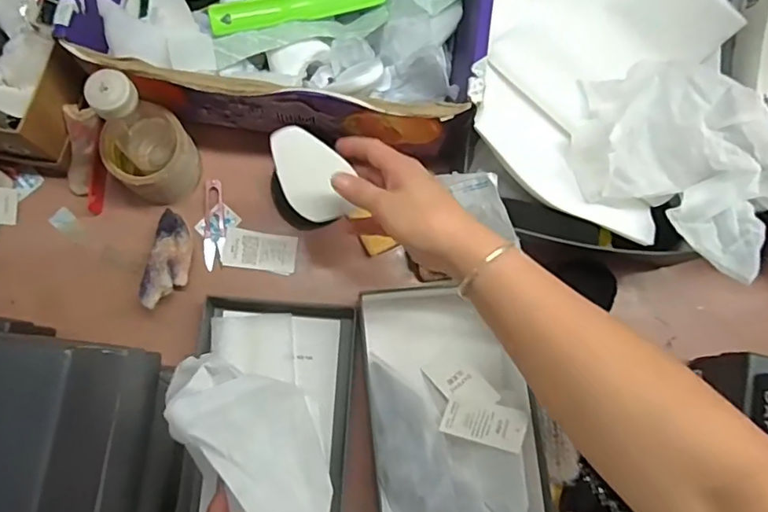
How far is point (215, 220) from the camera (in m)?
0.62
